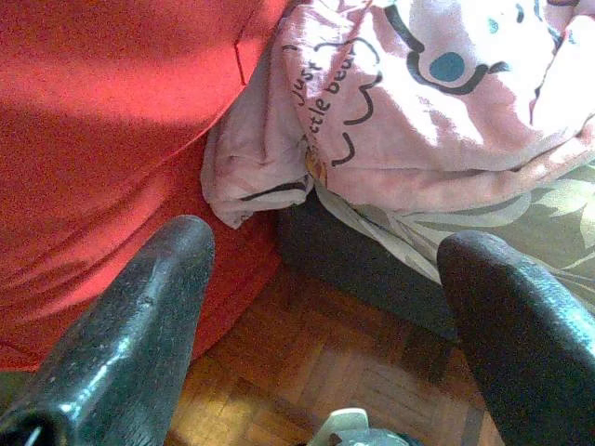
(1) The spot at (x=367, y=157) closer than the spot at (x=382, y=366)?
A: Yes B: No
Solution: A
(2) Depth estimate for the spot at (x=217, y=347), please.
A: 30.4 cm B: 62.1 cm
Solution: B
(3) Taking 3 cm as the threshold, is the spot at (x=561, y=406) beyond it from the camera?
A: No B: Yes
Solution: B
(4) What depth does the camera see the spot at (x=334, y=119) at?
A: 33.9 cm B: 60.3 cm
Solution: A
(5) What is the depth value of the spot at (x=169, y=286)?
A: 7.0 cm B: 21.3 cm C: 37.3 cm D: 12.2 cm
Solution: A
